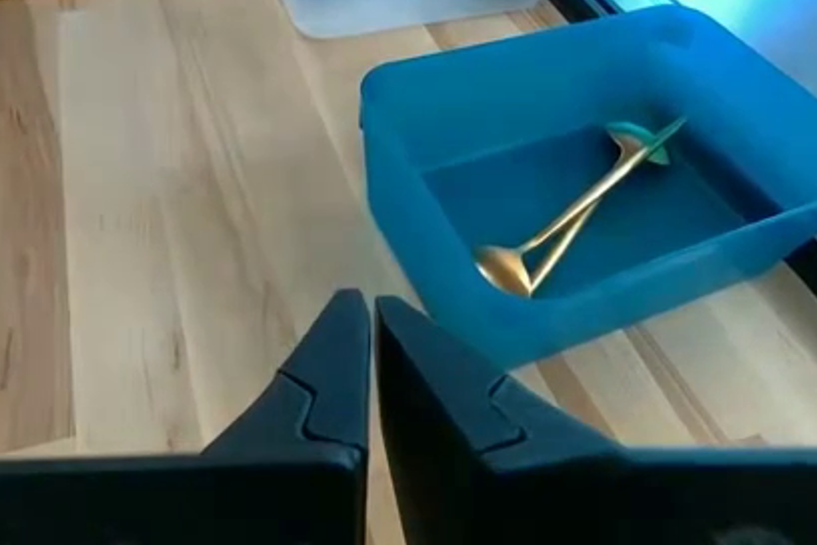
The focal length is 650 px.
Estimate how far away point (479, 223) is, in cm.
30.7
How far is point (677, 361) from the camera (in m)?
0.26
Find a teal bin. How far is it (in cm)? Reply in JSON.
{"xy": [485, 115], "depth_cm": 31.7}
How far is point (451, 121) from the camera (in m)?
0.31
